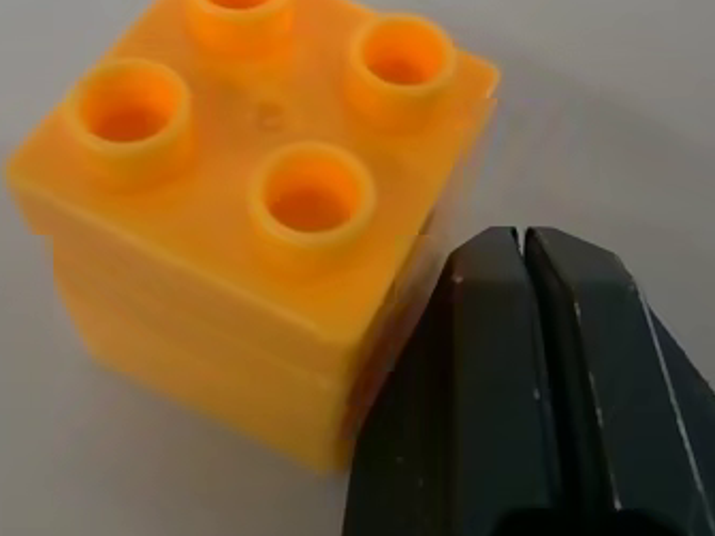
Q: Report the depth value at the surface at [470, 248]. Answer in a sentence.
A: The surface at [470, 248] lies at roughly 8.6 centimeters from the camera.
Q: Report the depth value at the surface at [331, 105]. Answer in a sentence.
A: The surface at [331, 105] lies at roughly 8.1 centimeters from the camera.
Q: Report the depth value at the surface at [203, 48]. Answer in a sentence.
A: The surface at [203, 48] lies at roughly 8.4 centimeters from the camera.
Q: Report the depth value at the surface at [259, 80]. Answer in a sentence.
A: The surface at [259, 80] lies at roughly 8.3 centimeters from the camera.
